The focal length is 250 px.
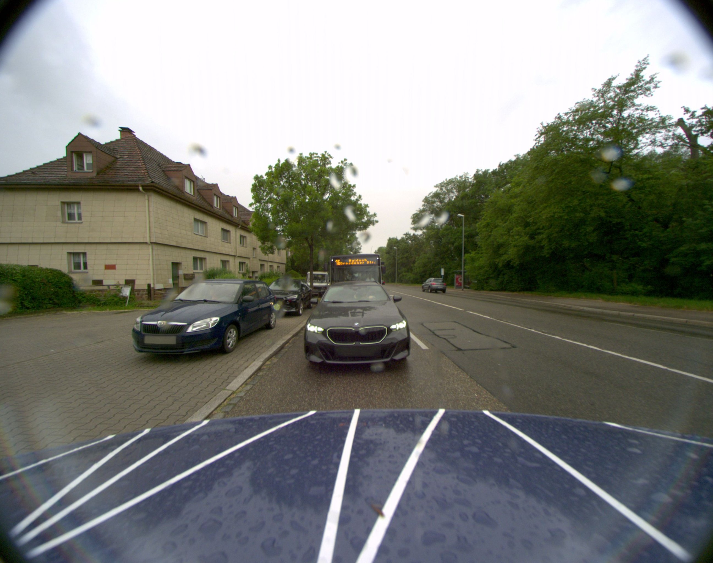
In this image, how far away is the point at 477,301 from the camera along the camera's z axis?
1868 cm

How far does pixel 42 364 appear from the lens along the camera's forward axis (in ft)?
15.1

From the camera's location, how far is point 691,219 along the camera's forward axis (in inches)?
496

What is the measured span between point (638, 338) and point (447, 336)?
511 cm

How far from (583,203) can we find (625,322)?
8.10 meters

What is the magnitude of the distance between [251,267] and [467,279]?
33.6 metres

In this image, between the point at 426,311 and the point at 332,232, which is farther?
the point at 332,232

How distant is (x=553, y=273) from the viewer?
21.6m

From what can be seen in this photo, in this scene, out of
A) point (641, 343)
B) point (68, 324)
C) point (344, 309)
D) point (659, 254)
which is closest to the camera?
point (344, 309)

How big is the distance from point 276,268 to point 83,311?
81.9ft

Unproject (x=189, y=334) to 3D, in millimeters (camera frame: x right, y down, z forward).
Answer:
(-2844, 852, 4237)

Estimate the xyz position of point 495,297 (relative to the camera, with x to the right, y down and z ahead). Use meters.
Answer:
(13.43, 1.29, 24.39)

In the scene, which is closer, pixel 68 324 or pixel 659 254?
pixel 68 324

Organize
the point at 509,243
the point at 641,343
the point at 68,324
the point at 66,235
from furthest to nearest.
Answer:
the point at 509,243 → the point at 66,235 → the point at 68,324 → the point at 641,343

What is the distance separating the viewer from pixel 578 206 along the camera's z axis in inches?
559

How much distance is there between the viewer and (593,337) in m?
6.76

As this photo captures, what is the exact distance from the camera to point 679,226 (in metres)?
13.1

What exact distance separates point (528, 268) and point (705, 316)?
15279mm

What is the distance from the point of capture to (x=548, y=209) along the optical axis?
51.2ft

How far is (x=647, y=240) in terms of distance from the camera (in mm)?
13531

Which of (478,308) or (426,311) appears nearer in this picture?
(426,311)

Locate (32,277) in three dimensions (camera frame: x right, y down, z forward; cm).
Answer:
(-1379, -30, 1061)

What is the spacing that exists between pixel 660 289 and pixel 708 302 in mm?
2685
